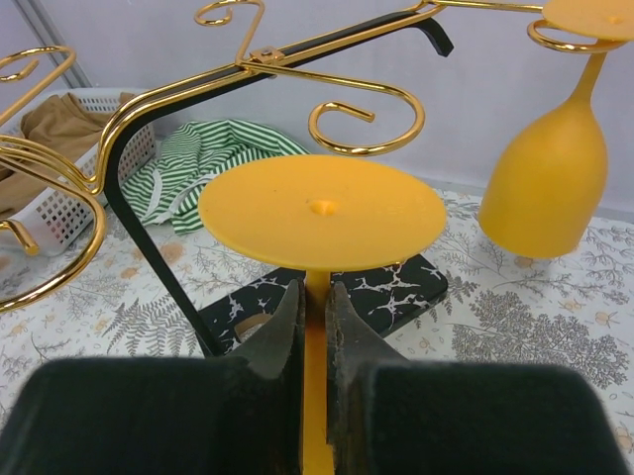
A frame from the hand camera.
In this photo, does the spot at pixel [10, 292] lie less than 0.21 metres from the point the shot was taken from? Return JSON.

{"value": false}

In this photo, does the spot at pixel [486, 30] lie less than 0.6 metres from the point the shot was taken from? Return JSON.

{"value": true}

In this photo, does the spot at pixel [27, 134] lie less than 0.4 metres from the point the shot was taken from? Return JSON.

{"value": false}

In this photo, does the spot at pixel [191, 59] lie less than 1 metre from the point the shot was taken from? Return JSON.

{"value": true}

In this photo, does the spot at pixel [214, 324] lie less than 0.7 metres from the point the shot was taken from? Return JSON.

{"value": true}

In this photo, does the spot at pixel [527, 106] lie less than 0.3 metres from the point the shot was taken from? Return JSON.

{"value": false}

